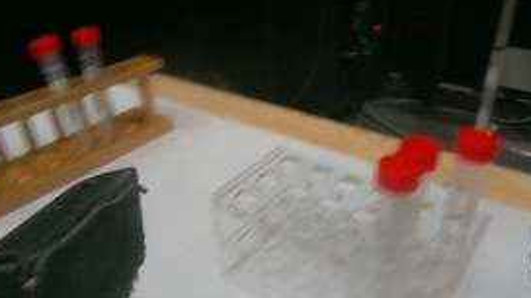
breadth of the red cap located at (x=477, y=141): 0.020 meters
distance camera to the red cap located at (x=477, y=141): 0.214 meters
